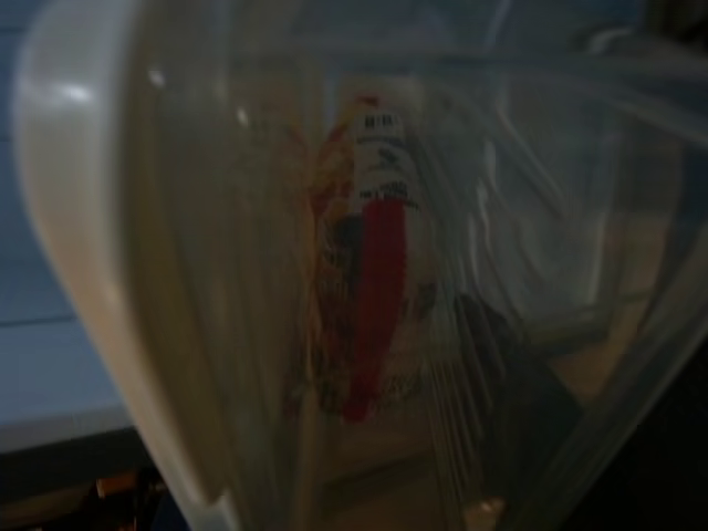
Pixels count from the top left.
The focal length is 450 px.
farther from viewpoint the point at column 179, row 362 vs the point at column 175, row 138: point at column 175, row 138
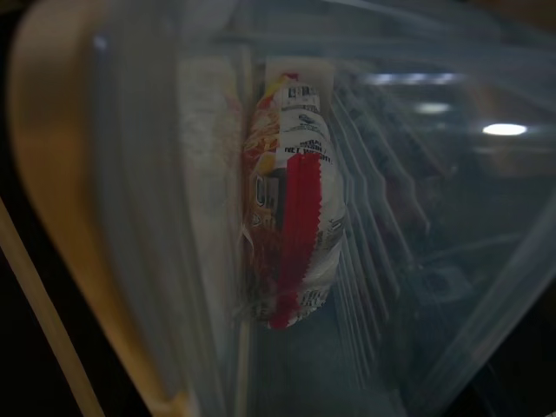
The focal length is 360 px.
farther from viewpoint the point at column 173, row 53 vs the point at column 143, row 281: point at column 173, row 53
